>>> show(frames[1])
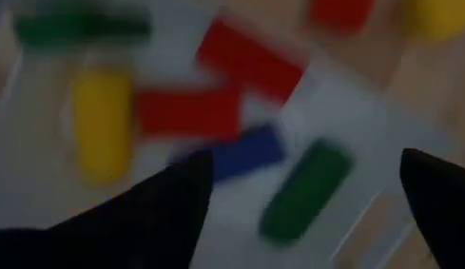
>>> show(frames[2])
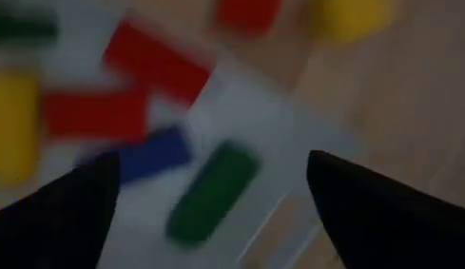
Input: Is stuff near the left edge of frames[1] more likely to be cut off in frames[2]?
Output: yes
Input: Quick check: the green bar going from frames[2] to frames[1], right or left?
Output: right
